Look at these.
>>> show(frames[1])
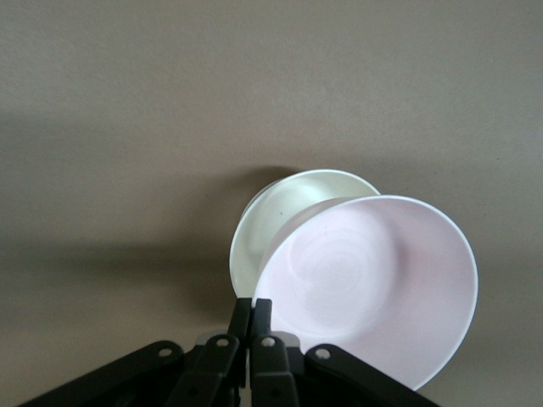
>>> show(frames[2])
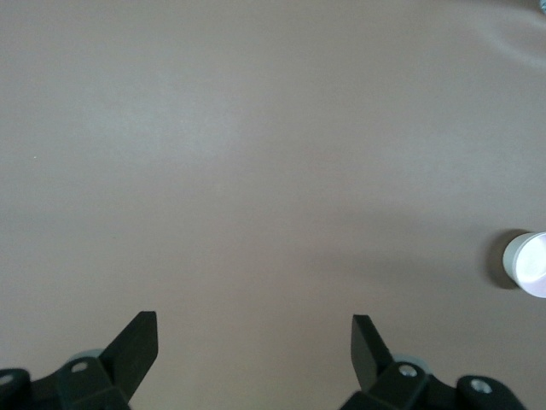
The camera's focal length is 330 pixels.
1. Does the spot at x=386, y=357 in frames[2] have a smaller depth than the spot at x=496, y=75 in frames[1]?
Yes.
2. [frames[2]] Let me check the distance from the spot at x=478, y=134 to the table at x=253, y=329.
0.557 meters.
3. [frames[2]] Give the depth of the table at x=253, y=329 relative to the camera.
0.641 meters.
